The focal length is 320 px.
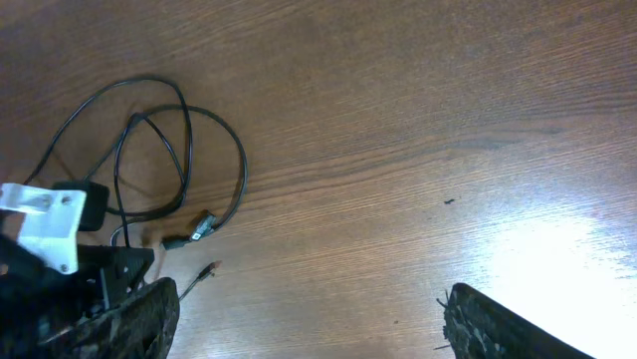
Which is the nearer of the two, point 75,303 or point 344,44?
point 75,303

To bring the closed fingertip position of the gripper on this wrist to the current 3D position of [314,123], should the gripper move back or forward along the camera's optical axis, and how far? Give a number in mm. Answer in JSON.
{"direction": "forward", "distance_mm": 233}

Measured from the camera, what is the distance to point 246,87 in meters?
0.333

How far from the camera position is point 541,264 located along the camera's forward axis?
31.6 cm

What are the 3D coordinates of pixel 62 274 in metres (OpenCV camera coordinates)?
(-0.198, 0.075, 0.250)

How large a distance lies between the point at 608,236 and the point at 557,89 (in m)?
0.148

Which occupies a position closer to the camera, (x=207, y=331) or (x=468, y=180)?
(x=468, y=180)

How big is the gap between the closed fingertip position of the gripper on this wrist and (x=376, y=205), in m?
0.246

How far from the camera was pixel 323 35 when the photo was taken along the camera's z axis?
1.022 feet

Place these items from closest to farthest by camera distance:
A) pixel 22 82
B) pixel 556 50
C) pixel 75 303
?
pixel 75 303, pixel 556 50, pixel 22 82

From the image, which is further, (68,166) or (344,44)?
(68,166)

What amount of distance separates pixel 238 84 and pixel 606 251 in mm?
395

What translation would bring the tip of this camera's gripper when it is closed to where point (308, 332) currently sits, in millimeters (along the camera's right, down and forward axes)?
(-9, 142, 276)

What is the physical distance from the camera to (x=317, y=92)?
1.055ft

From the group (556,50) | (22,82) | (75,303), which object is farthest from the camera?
(22,82)

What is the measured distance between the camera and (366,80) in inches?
12.29

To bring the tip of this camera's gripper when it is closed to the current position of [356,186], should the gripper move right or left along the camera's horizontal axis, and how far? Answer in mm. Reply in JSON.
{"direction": "right", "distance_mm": 42}

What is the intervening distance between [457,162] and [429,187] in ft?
0.118

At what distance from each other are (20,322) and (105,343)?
0.756 ft

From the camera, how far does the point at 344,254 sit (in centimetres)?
34.7

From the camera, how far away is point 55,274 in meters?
0.245

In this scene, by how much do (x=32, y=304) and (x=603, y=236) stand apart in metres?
0.480

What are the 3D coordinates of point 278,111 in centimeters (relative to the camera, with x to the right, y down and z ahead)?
(-3.8, -6.9, 33.1)

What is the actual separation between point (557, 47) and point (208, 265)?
413 mm

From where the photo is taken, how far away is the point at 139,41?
34.3 centimetres

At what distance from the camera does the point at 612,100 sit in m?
0.282

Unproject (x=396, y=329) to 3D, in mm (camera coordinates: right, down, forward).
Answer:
(89, 166, 353)
